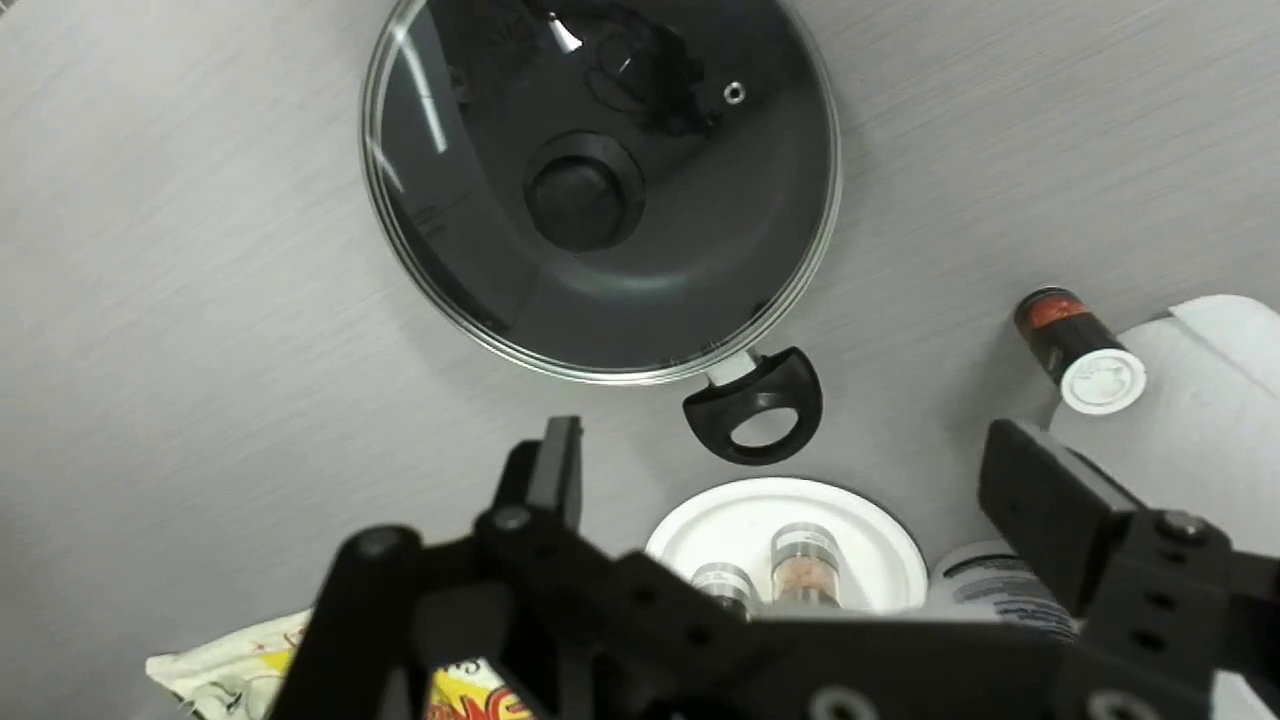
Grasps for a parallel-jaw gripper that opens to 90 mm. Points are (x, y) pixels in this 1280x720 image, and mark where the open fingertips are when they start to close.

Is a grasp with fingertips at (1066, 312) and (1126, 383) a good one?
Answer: No

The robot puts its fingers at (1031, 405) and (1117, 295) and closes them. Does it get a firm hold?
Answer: Yes

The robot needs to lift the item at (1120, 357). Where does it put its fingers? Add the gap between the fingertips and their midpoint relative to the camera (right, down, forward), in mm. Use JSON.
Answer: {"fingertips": [[1031, 387], [1134, 326]], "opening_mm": 62, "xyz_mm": [254, -3, 426]}

